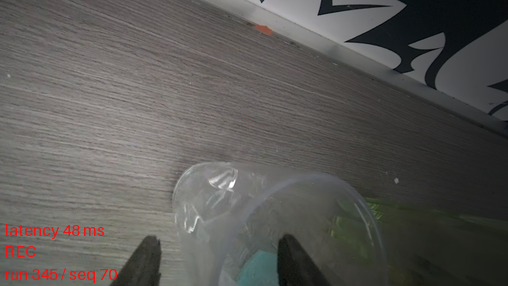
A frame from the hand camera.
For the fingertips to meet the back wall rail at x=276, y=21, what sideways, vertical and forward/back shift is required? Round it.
The gripper-frame move from the fingertips to the back wall rail at x=276, y=21 is 7 centimetres to the right, 4 centimetres up and 23 centimetres forward.
